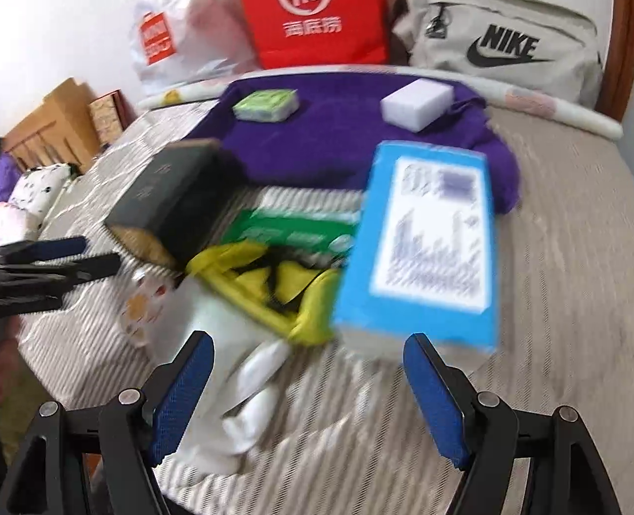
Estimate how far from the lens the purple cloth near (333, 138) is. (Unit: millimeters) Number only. 330
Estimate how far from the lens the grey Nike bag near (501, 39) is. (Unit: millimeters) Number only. 288
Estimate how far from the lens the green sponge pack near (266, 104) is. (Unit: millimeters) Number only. 353
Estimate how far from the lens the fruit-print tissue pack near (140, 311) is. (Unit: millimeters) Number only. 232
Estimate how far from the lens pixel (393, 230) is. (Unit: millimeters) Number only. 175
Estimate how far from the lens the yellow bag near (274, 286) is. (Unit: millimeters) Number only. 198
